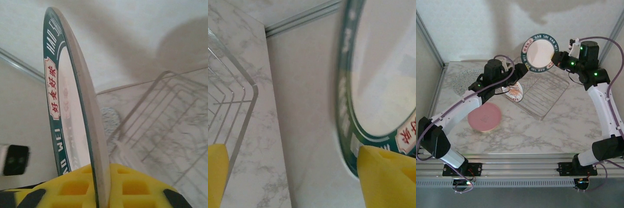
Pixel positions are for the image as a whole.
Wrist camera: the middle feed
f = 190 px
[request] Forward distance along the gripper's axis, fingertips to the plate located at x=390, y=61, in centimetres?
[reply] 5.7 centimetres in the pointing direction.
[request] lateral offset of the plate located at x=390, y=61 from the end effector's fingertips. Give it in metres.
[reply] Just about 0.065 metres to the right.
